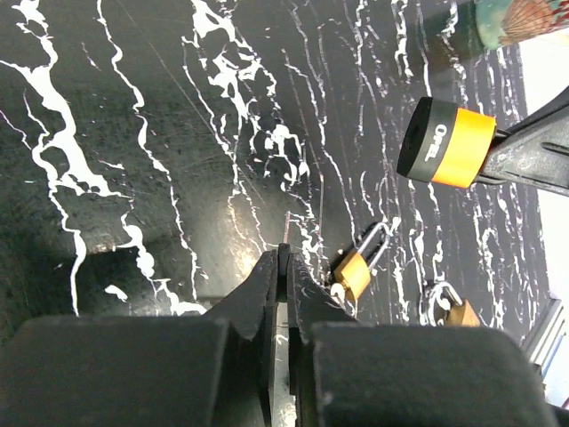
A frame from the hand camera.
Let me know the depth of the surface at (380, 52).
roughly 32.0 cm
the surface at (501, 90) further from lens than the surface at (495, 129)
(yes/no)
yes
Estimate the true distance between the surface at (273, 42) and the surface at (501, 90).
roughly 44.6 cm
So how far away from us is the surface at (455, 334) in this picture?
roughly 3.3 cm
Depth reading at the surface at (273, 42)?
roughly 23.8 cm
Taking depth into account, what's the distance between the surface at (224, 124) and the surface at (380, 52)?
roughly 19.2 cm
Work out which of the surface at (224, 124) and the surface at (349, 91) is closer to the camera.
the surface at (224, 124)
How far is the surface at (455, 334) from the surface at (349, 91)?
roughly 28.4 cm
